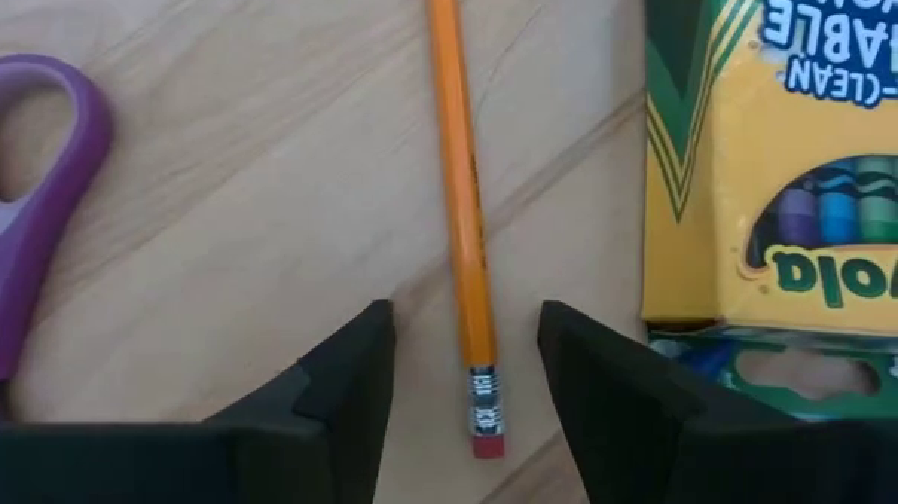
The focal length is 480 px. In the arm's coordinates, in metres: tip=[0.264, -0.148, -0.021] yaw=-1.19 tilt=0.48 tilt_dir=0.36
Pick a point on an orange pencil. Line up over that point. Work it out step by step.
Orange pencil: pixel (458, 192)
Where the gripper would land: (470, 324)
Offset right in the picture ≈ -0.002 m
Offset up in the picture ≈ 0.029 m
Picture right, in the arm's axes = (cos(yaw), sin(yaw)) = (cos(-1.19), sin(-1.19)) = (0.372, -0.928)
Picture up, in the arm's axes = (-sin(yaw), cos(yaw)) = (0.928, 0.372)
Move = offset right × picture right + offset up × picture up = -0.002 × (0.372, -0.928) + 0.029 × (0.928, 0.372) = (0.026, 0.013) m
Goal = tip + move = (0.264, -0.148) + (0.026, 0.013) = (0.290, -0.135) m
Distance to move = √(0.026² + 0.013²) = 0.029 m
Lined up already (within 0.02 m)? 0.029 ≥ 0.02, so no
